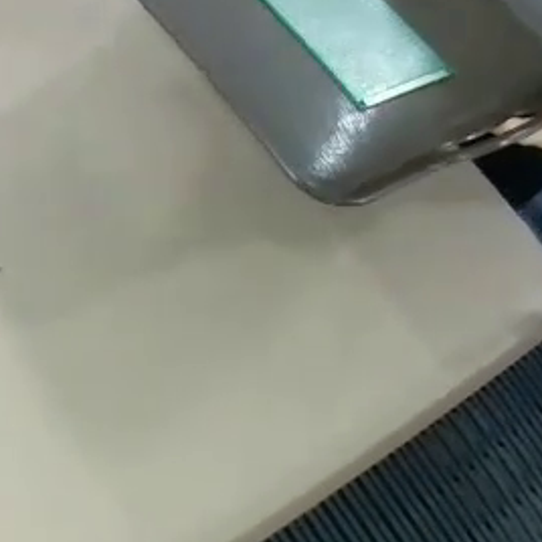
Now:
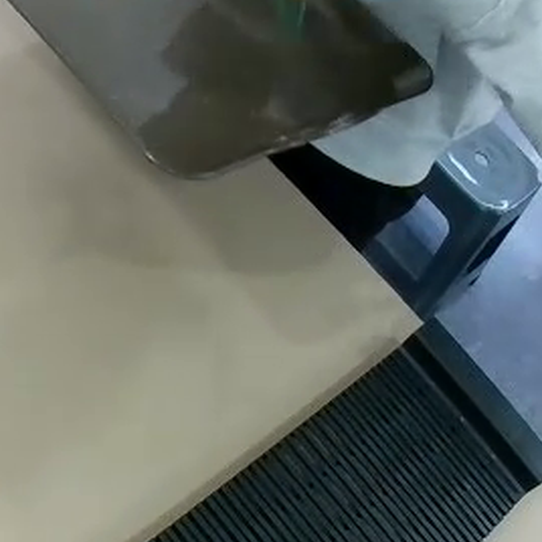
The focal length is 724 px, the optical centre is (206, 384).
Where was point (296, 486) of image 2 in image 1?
[439, 479]
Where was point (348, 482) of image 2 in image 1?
[494, 476]
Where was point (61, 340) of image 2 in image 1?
[194, 305]
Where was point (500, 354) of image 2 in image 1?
out of view
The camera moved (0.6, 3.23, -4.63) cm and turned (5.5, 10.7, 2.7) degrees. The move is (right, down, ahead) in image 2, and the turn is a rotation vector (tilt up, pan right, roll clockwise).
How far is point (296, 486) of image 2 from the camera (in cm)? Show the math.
In image 1: (439, 479)
Lens distortion: too large to triangulate
Estimated depth ≈ 57.5 cm
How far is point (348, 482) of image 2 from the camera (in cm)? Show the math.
In image 1: (494, 476)
Lens distortion: too large to triangulate
Estimated depth ≈ 58.5 cm
